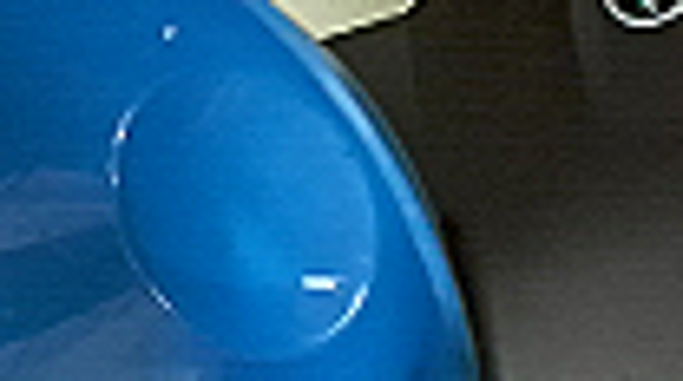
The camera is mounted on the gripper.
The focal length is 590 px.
point-to-point distance the surface at (x=489, y=42)–the glossy round blue bowl seen at (x=128, y=193) (cm) ... 32.3
point-to-point distance the surface at (x=515, y=364)–the surface at (x=292, y=279) (cm) ... 27.3
point-to-point distance the surface at (x=239, y=358)–the surface at (x=147, y=174) (cm) ... 6.7
